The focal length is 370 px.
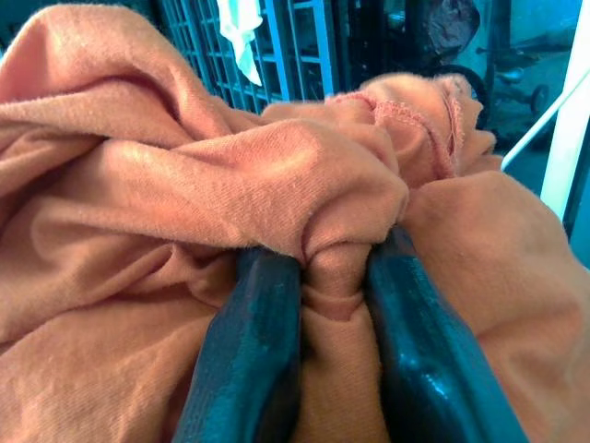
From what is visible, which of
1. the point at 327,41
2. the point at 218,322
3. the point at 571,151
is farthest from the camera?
the point at 327,41

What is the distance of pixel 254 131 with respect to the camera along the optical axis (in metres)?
0.074

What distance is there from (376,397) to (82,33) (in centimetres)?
8.7

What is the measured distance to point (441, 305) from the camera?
2.53 inches

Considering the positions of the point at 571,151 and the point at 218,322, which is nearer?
the point at 218,322

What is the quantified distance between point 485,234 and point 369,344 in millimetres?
48

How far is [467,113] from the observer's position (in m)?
0.116

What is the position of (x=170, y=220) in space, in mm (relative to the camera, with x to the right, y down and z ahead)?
(-25, 1, 76)

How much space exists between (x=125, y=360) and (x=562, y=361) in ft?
0.308

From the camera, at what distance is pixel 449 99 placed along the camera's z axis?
117mm

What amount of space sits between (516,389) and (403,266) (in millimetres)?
43

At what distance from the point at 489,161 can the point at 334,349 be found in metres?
0.084

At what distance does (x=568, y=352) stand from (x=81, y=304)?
0.352 ft

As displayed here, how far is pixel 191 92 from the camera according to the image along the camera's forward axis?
3.14 inches

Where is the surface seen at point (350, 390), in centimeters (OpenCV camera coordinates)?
(0.9, 3.0, 6.4)

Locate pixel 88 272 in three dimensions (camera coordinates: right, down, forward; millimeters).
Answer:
(-43, 12, 77)

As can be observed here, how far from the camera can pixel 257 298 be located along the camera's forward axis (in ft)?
0.210

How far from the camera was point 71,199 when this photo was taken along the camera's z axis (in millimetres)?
81

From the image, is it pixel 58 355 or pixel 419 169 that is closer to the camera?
pixel 58 355

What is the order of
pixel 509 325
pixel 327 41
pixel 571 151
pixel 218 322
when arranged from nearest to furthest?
pixel 218 322, pixel 509 325, pixel 571 151, pixel 327 41

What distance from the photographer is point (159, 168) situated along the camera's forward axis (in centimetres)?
7.4

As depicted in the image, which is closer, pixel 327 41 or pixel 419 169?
pixel 419 169

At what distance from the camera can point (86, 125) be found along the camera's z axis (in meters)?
0.076
